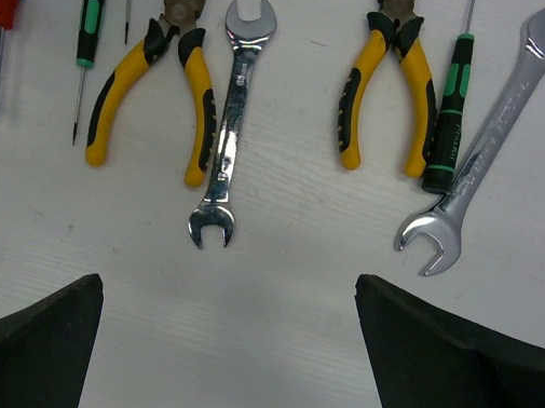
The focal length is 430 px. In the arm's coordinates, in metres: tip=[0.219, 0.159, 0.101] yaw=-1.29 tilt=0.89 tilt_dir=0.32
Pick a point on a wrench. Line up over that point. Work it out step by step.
Wrench: at (249, 36)
Spot straight below the gripper: (235, 267)
Offset right in the picture ≈ 0.010 m
Offset up in the picture ≈ 0.144 m
Picture right, in the arm's axes = (cos(yaw), sin(yaw)) = (cos(-1.29), sin(-1.29)) = (0.277, -0.961)
Picture up, in the arm's axes = (-sin(yaw), cos(yaw)) = (0.961, 0.277)
Move = offset right × picture right + offset up × picture up = 0.010 × (0.277, -0.961) + 0.144 × (0.961, 0.277) = (0.141, 0.030) m
Goal = tip + move = (0.219, 0.159) + (0.141, 0.030) = (0.360, 0.189) m
Length of the move = √(0.141² + 0.030²) = 0.144 m
Already lined up (within 0.02 m)? 0.144 ≥ 0.02, so no
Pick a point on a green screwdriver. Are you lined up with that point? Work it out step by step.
Green screwdriver: at (444, 151)
Spot straight below the gripper: (235, 267)
Offset right in the picture ≈ 0.123 m
Offset up in the picture ≈ 0.069 m
Picture right, in the arm's axes = (cos(yaw), sin(yaw)) = (cos(-1.29), sin(-1.29)) = (0.277, -0.961)
Picture up, in the arm's axes = (-sin(yaw), cos(yaw)) = (0.961, 0.277)
Move = offset right × picture right + offset up × picture up = 0.123 × (0.277, -0.961) + 0.069 × (0.961, 0.277) = (0.100, -0.099) m
Goal = tip + move = (0.219, 0.159) + (0.100, -0.099) = (0.319, 0.060) m
Length of the move = √(0.100² + (-0.099)²) = 0.141 m
Lined up (within 0.02 m)? 0.141 ≥ 0.02, so no
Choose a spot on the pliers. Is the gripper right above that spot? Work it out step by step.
Pliers: at (181, 9)
Spot straight below the gripper: (235, 267)
Offset right in the picture ≈ -0.032 m
Offset up in the picture ≈ 0.157 m
Picture right, in the arm's axes = (cos(yaw), sin(yaw)) = (cos(-1.29), sin(-1.29)) = (0.277, -0.961)
Picture up, in the arm's axes = (-sin(yaw), cos(yaw)) = (0.961, 0.277)
Move = offset right × picture right + offset up × picture up = -0.032 × (0.277, -0.961) + 0.157 × (0.961, 0.277) = (0.142, 0.074) m
Goal = tip + move = (0.219, 0.159) + (0.142, 0.074) = (0.361, 0.233) m
Length of the move = √(0.142² + 0.074²) = 0.160 m
Lined up (within 0.02 m)? 0.160 ≥ 0.02, so no
